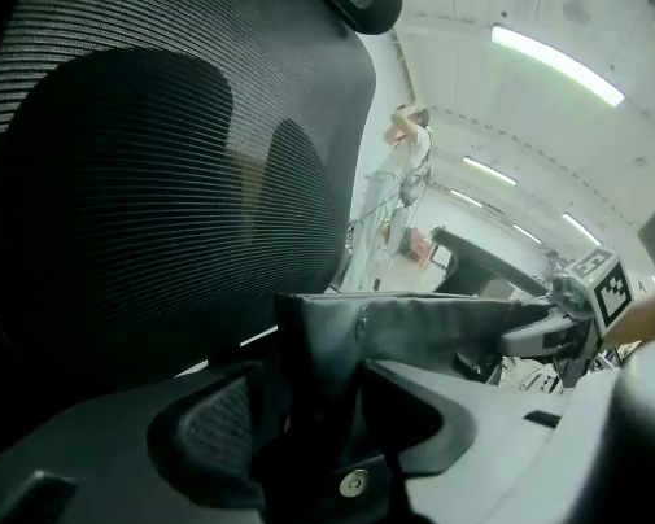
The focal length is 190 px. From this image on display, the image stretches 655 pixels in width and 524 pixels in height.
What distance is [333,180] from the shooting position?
0.279 meters

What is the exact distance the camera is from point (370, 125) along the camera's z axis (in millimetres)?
2207

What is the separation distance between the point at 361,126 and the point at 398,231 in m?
1.437

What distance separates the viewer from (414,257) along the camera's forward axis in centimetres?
534.8

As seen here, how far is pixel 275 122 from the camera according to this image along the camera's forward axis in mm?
170

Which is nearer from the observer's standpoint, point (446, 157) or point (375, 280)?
point (375, 280)

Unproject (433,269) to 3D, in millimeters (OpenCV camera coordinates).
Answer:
(2924, 183, 5090)

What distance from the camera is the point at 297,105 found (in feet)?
0.611

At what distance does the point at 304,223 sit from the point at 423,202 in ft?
26.218

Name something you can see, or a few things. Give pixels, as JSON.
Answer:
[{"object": "small metal stud", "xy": [365, 323]}]

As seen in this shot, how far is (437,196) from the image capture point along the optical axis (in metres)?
6.706

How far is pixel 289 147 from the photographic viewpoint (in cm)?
19.6

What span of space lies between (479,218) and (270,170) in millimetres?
7710

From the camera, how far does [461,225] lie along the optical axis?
6105mm

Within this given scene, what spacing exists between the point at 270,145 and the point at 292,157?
3.4 centimetres

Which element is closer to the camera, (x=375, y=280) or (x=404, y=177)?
(x=404, y=177)

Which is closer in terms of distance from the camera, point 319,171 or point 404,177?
point 319,171

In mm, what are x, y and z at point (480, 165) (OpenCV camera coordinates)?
(3342, -2101, 3488)
